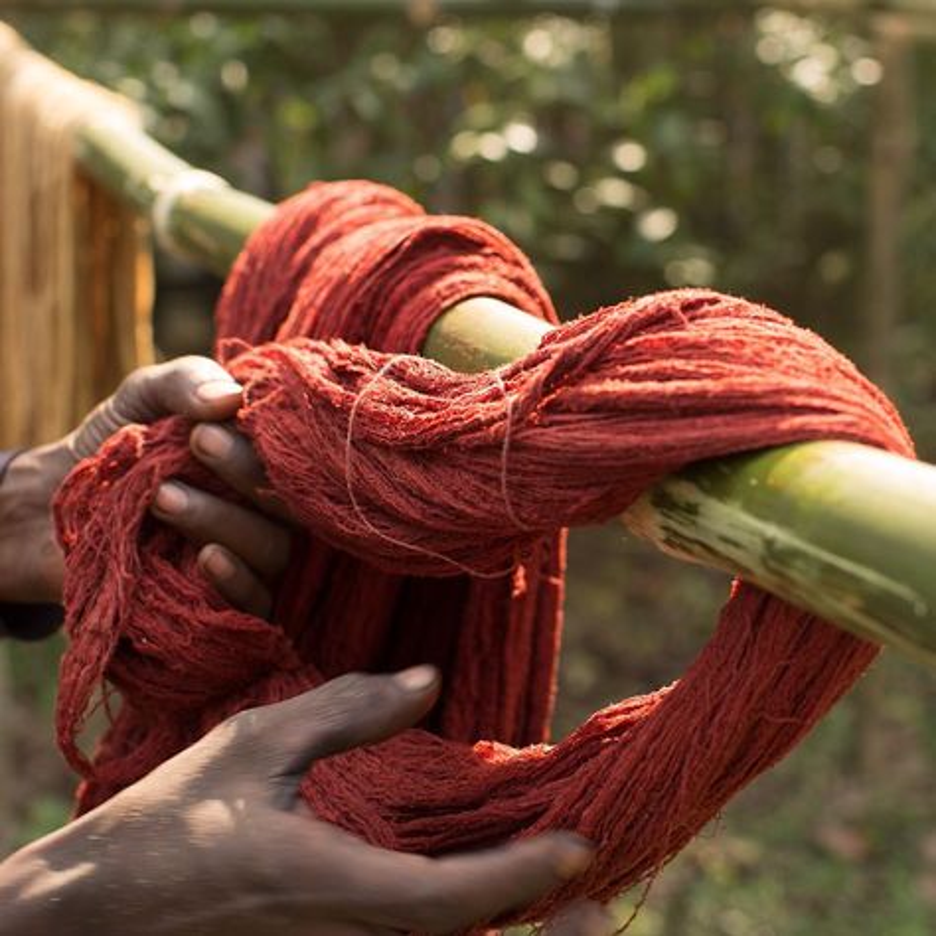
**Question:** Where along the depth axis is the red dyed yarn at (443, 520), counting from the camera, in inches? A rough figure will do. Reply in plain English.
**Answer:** Looking through the camera, the red dyed yarn at (443, 520) is about 32in away.

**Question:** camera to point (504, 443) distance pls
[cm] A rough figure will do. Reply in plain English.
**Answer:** In camera coordinates, point (504, 443) has a depth of 79cm.

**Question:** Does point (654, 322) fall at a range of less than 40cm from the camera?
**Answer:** no

